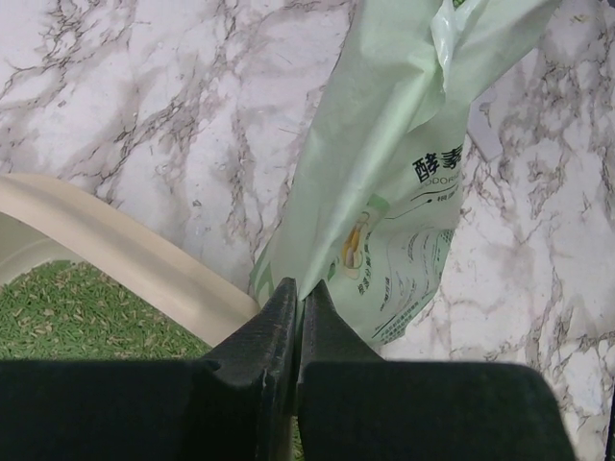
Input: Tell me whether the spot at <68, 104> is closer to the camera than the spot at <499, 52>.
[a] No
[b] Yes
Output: [a] No
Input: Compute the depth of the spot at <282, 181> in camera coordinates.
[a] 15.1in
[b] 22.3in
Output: [a] 15.1in
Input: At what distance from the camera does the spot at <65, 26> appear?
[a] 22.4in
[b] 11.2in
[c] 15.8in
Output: [c] 15.8in
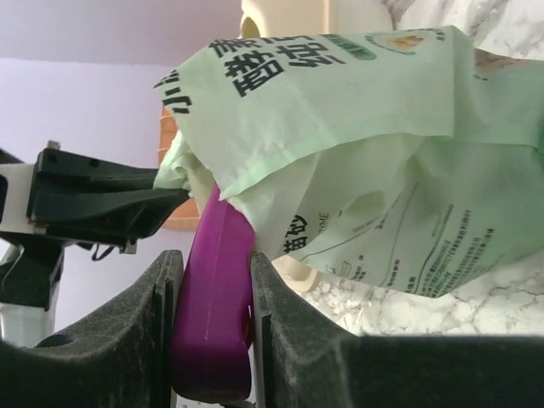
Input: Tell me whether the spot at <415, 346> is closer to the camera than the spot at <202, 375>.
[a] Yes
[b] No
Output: [a] Yes
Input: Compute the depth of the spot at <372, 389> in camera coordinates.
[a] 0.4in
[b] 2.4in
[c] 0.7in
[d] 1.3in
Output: [d] 1.3in
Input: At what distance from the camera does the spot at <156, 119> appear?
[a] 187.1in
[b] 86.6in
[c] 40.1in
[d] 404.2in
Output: [c] 40.1in
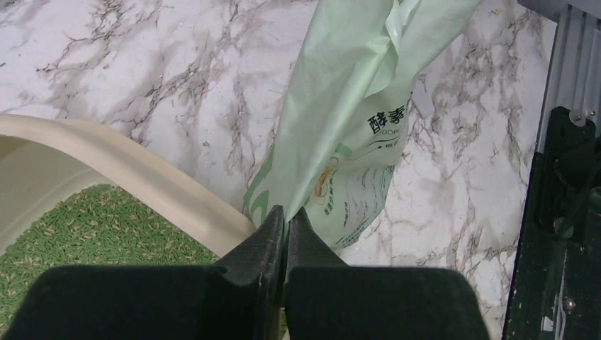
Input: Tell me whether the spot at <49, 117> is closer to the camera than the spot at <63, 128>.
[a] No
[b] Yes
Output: [a] No
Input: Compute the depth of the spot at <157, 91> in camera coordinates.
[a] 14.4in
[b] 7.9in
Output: [a] 14.4in
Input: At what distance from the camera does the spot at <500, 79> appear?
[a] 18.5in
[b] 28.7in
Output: [a] 18.5in
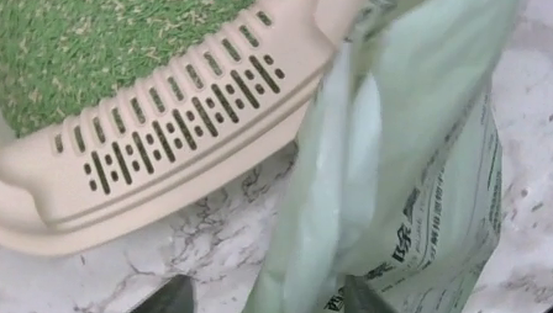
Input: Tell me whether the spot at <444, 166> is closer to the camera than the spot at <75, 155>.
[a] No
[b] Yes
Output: [b] Yes
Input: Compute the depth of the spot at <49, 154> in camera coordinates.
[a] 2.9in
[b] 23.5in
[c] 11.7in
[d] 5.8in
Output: [c] 11.7in
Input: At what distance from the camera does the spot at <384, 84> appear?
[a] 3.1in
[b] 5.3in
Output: [b] 5.3in
